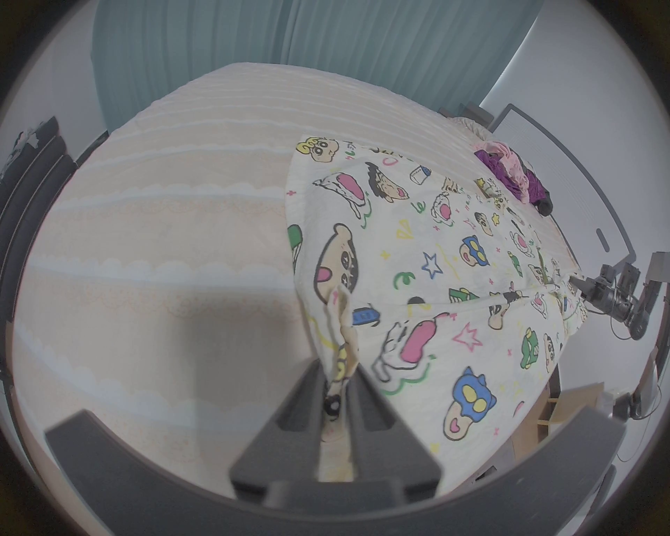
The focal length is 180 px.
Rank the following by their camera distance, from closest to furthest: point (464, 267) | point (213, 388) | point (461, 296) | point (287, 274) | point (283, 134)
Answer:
point (213, 388), point (287, 274), point (461, 296), point (464, 267), point (283, 134)

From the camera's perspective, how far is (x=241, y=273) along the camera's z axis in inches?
4.04

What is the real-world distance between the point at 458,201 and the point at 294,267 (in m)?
0.26

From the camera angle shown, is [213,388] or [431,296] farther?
[431,296]

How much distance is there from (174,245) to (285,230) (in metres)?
0.08

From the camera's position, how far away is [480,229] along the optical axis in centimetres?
21.3

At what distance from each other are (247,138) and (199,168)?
0.08 m

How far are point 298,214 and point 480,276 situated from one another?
0.637 ft

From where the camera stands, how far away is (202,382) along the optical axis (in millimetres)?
69

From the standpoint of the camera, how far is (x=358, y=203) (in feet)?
0.47

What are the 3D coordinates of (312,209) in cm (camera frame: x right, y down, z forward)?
(-1.5, -4.2, 12.6)

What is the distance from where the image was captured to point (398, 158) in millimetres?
207

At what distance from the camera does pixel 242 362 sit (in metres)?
0.08

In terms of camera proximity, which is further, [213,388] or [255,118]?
[255,118]

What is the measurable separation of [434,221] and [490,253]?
4.01 inches

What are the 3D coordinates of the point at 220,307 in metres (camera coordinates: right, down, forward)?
(-0.063, 0.022, 0.090)

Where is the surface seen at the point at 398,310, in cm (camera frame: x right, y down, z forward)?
(4.3, 2.8, 11.3)

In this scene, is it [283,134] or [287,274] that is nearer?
[287,274]

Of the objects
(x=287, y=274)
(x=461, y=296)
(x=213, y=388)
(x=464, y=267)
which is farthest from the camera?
(x=464, y=267)

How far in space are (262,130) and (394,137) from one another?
24.2 centimetres

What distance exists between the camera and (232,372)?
0.250 feet

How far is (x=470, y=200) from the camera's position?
23.9 centimetres

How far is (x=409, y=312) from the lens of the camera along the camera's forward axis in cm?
11.5
